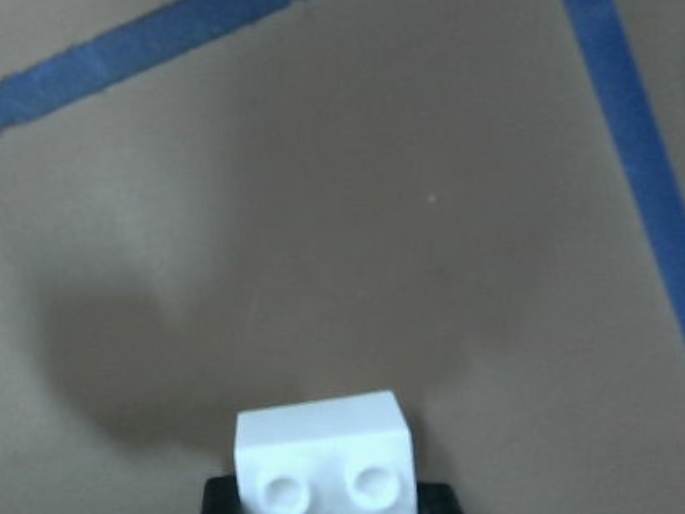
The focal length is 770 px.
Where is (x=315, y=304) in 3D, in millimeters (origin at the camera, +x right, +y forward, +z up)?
(-6, 176, -11)

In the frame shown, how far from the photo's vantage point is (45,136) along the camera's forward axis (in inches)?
6.50

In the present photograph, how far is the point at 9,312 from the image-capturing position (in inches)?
6.70

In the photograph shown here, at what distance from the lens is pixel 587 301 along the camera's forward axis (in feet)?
0.597

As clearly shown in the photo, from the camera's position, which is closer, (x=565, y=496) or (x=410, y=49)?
(x=410, y=49)

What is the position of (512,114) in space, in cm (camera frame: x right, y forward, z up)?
(3.7, 17.4, 3.2)

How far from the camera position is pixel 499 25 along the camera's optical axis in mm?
171

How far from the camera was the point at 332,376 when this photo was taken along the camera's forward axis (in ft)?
0.587

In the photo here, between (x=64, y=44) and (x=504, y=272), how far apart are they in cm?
11.0

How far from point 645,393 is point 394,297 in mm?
64

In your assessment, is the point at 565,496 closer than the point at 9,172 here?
No

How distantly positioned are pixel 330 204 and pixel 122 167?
0.154 feet

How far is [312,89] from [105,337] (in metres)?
0.073

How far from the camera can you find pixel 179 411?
17.7 centimetres

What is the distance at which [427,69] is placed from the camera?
17.0 centimetres

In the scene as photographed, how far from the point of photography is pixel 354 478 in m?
0.147

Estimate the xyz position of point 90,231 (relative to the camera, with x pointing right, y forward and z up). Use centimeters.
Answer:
(-5.7, 16.9, 0.6)

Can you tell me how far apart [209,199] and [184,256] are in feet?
0.046

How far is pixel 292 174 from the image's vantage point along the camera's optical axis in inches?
6.71

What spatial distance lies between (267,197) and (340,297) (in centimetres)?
2.8
